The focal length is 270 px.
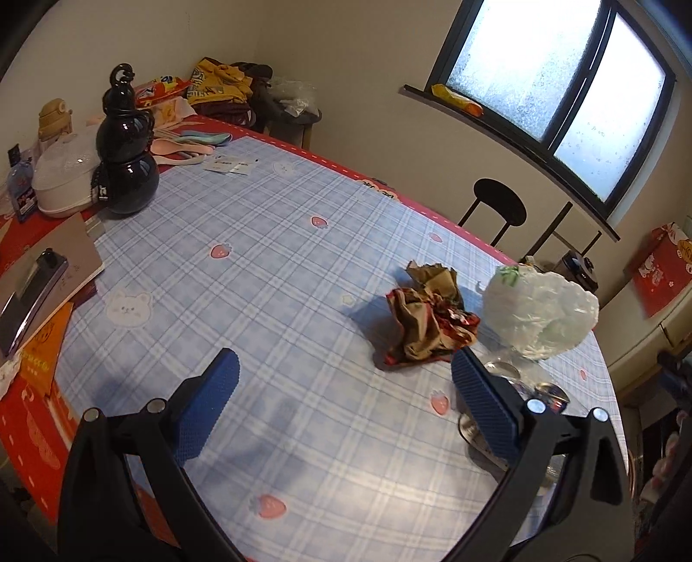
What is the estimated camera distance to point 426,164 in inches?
46.07

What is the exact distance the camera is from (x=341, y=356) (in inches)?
10.84

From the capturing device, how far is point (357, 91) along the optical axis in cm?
100.9

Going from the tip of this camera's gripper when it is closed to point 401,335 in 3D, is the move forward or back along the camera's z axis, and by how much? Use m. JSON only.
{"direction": "forward", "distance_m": 0.134}

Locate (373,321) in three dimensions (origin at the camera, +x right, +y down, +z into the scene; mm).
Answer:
(32, 53, 317)

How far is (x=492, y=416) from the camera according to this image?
71mm

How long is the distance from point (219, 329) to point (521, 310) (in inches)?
13.90

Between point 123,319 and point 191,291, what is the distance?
9.1 cm

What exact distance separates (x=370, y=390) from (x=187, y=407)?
221 millimetres

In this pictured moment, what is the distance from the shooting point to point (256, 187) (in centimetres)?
42.9

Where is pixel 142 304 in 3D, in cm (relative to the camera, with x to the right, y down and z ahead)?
(-22.7, 3.0, 23.3)

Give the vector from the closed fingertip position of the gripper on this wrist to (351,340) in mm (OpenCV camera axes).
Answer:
(6, 35, 161)

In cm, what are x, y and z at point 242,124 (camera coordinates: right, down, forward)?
(-34.8, -51.4, 74.1)

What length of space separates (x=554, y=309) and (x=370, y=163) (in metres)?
1.148

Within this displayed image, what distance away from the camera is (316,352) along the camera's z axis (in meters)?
0.269

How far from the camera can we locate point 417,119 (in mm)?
1034

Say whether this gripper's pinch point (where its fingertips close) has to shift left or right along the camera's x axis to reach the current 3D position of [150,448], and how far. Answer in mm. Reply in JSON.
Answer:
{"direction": "left", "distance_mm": 51}

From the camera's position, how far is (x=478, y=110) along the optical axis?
0.915 m

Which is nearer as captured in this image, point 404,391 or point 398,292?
point 404,391

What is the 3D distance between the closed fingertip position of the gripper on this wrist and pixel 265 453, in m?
0.148

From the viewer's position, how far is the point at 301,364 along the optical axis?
0.839ft

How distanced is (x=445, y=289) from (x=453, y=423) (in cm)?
16.6

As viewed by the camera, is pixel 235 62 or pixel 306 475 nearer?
pixel 306 475

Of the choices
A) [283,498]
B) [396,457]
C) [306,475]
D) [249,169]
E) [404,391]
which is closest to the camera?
[283,498]

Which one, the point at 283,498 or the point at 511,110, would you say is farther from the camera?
the point at 511,110

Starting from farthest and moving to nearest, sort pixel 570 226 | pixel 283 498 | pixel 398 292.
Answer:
pixel 570 226 > pixel 398 292 > pixel 283 498

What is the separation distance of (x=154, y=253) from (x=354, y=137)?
44.50 inches
